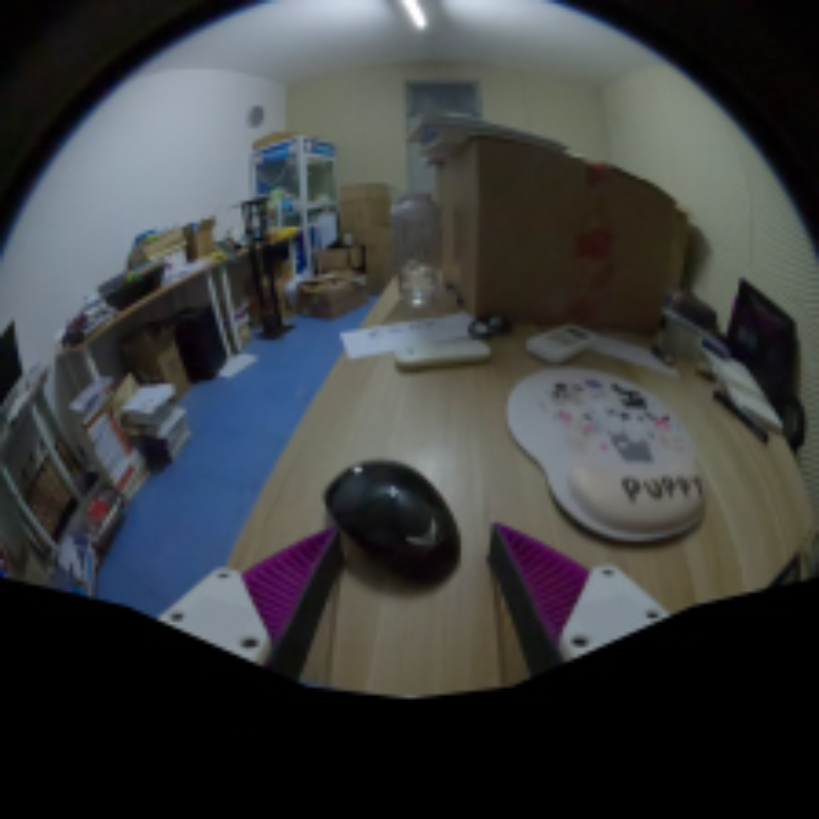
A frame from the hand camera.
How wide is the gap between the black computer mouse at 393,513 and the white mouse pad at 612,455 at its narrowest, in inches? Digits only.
3.4
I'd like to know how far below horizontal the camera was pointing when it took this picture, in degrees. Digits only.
37
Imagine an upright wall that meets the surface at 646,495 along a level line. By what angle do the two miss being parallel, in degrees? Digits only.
86
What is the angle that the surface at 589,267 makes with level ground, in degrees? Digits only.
88
